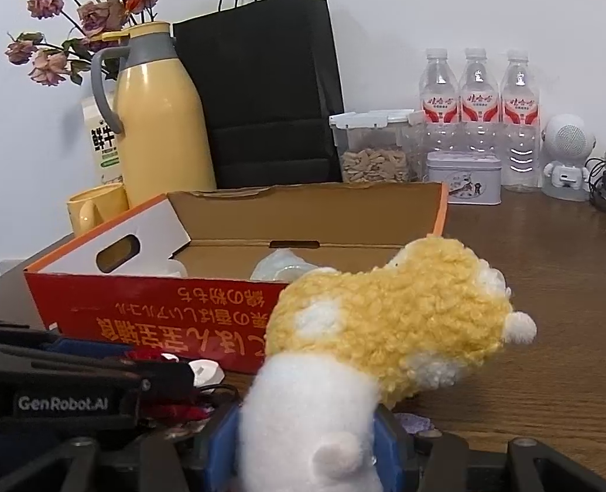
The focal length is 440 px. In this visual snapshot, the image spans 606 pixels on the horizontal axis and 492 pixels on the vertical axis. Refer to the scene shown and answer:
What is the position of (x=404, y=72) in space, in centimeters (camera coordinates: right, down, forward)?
(16.3, -29.0, 66.6)

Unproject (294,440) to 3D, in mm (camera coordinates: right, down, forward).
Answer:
(-2, 51, 108)

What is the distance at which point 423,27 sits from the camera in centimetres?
62.6

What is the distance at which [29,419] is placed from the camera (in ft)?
0.334

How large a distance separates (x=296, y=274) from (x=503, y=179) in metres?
0.487

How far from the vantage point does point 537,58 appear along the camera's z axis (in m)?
0.577

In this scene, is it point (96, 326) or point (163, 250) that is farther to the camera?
point (163, 250)

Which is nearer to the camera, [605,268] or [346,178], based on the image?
[605,268]

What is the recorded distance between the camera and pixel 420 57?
64.7cm

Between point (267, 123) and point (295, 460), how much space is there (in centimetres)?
61.2

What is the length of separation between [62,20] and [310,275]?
1055mm

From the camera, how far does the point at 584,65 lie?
55.0 centimetres

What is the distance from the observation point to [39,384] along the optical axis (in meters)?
0.106

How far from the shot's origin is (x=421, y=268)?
0.471 feet

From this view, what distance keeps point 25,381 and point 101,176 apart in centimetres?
69.1

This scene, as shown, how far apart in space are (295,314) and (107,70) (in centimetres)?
74.6

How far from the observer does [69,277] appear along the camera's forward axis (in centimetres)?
29.6

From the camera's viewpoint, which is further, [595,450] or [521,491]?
[595,450]

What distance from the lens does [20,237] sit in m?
1.163

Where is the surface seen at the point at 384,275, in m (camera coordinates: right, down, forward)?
(0.028, 0.010, 0.150)

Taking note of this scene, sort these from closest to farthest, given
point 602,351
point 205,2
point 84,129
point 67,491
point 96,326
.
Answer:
point 67,491 < point 602,351 < point 96,326 < point 205,2 < point 84,129

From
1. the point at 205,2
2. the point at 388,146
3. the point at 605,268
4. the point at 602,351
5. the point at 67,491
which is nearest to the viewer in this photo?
the point at 67,491

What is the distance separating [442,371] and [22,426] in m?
0.134
